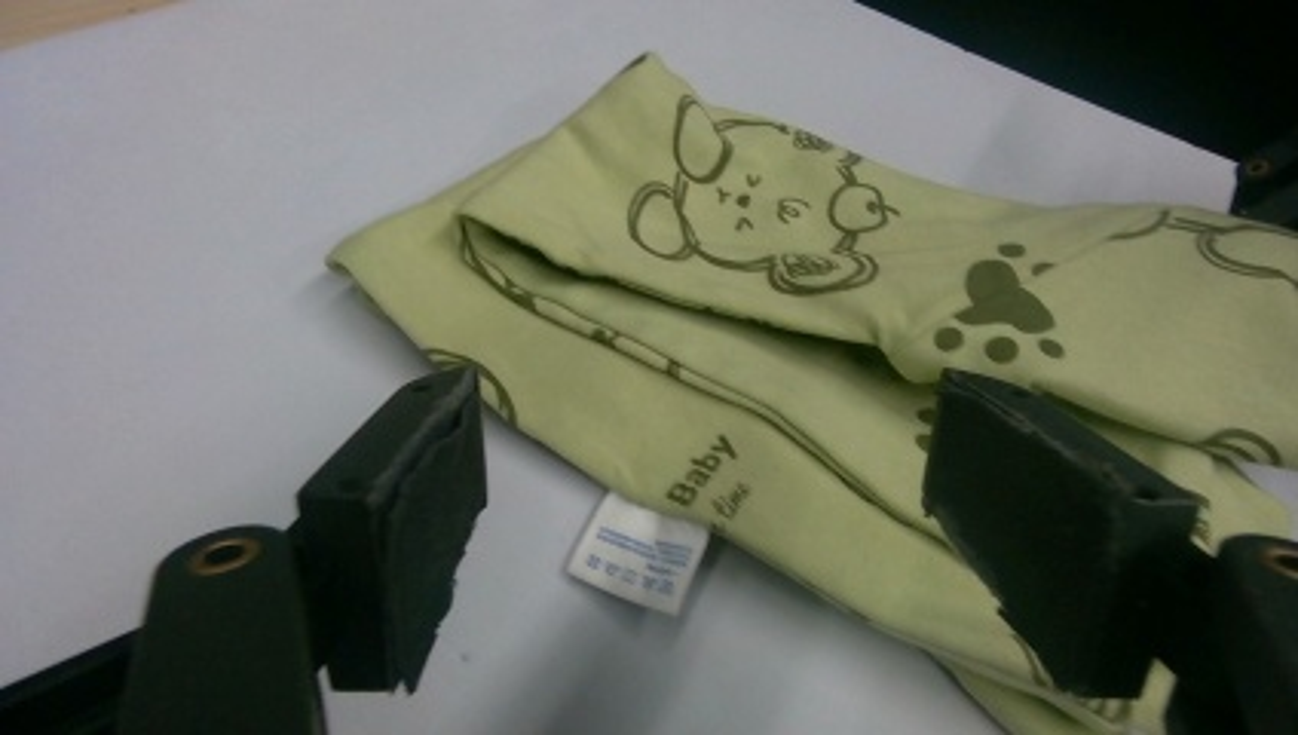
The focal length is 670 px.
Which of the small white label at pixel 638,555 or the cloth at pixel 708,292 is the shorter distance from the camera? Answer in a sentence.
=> The small white label is nearer.
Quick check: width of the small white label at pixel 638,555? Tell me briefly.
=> Best guess: 2.5 centimetres.
